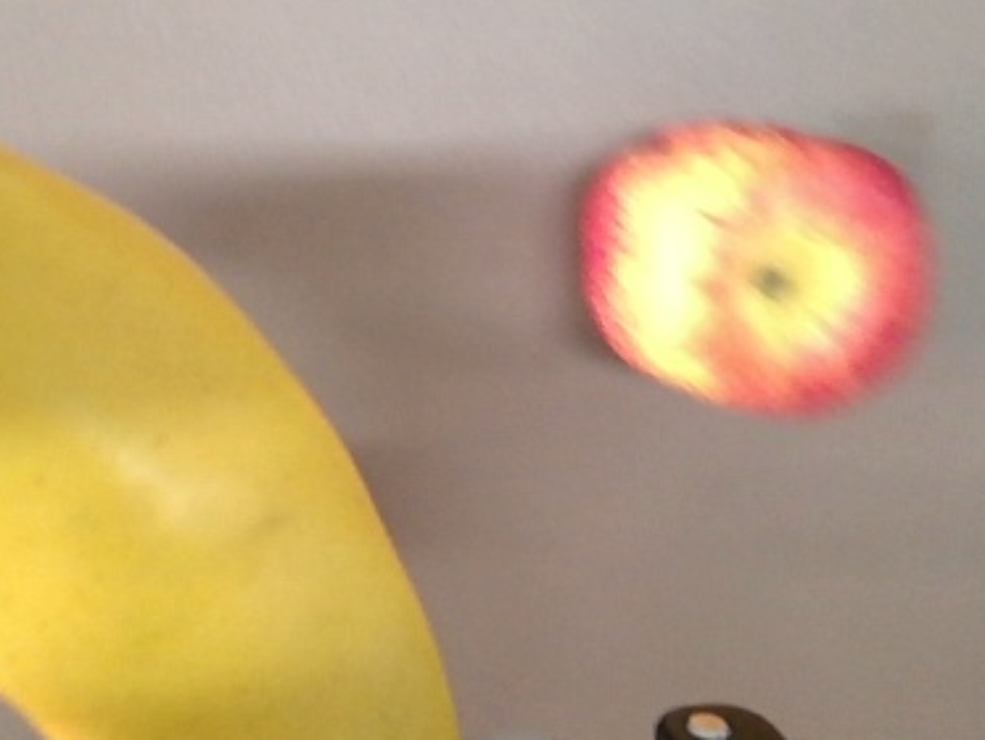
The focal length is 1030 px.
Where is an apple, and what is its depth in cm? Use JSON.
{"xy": [756, 255], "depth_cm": 21.4}
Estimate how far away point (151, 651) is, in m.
0.089
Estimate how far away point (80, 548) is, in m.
0.088
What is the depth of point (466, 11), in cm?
26.3
